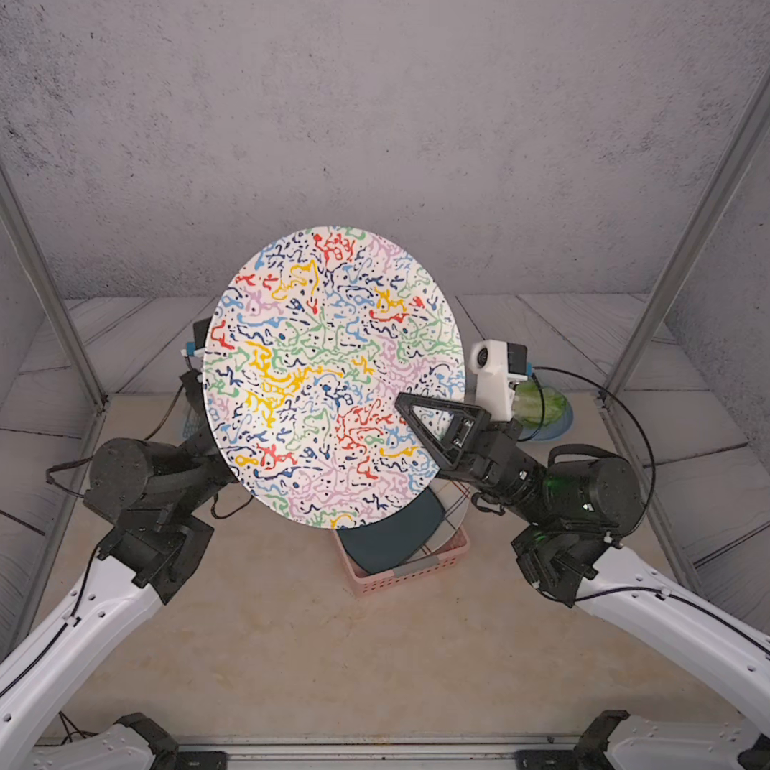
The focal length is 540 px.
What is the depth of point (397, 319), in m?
0.487
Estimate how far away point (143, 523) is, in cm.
45.3
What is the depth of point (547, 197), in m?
0.931
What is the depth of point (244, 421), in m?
0.426
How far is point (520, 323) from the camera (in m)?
1.131
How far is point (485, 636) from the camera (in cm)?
88.4
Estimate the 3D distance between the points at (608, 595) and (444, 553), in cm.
41.4
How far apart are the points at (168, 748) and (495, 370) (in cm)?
58.0
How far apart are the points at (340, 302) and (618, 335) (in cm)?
94.8
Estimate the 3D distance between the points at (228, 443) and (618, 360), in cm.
107.3
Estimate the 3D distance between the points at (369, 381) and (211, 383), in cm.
14.4
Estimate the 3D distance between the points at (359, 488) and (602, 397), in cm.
100.5
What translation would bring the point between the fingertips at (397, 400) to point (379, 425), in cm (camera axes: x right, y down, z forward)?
-1.7, 2.3, -0.9
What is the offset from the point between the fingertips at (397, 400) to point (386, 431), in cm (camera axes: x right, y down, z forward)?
-1.1, 2.8, -0.6
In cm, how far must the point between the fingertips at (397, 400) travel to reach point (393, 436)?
3.3
